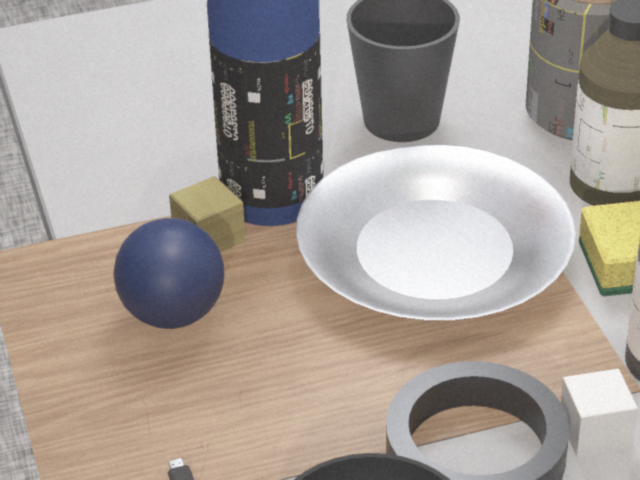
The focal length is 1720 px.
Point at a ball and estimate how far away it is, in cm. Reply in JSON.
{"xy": [168, 273], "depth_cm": 100.4}
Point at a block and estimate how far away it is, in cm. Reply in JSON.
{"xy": [599, 413], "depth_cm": 94.2}
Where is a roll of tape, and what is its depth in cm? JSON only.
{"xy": [488, 393], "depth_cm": 98.4}
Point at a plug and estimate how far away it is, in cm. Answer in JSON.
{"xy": [179, 470], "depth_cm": 95.0}
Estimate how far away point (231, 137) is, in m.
1.089
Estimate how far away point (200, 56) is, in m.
1.284
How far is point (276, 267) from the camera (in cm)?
109.2
